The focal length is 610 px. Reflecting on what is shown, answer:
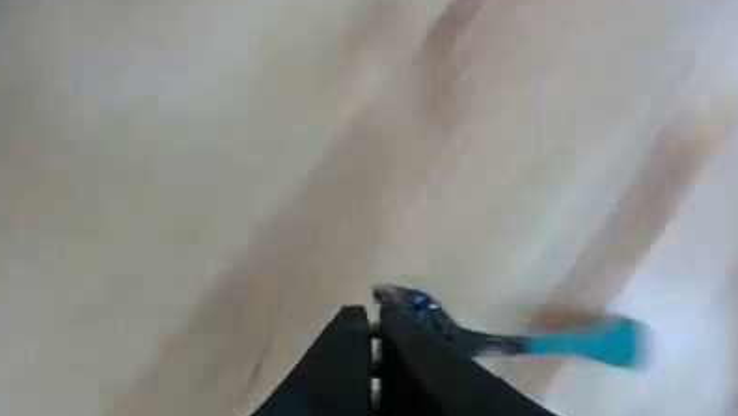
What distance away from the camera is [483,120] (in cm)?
21.4

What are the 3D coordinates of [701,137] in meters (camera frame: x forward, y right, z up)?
(0.266, 0.138, 0.029)

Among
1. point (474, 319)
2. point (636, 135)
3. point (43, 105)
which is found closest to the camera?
point (43, 105)

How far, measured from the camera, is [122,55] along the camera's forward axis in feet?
0.518

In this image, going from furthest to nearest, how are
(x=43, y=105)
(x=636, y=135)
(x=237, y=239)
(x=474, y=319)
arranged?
1. (x=636, y=135)
2. (x=474, y=319)
3. (x=237, y=239)
4. (x=43, y=105)

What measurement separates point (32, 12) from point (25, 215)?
0.052 meters

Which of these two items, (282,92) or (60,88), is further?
(282,92)

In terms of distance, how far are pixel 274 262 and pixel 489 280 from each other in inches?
3.21

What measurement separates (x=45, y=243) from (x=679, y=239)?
0.243 m

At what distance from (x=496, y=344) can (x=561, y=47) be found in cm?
11.0

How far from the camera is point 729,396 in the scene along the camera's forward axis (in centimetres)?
29.1

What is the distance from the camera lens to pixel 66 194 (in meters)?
0.154

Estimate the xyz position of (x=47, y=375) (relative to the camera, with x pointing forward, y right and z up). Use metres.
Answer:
(0.155, -0.088, -0.046)

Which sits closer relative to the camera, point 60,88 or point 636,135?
point 60,88

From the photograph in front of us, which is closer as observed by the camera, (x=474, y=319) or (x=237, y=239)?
(x=237, y=239)

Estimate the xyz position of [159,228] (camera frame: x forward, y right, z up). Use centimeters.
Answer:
(16.6, -5.9, -0.6)

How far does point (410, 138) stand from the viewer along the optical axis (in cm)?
20.1

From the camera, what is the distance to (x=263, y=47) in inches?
6.91

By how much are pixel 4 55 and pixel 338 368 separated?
125 millimetres

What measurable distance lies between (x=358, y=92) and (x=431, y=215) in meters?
0.049

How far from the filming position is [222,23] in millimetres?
170

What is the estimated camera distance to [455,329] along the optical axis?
0.216 m

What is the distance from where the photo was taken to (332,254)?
19.2 cm
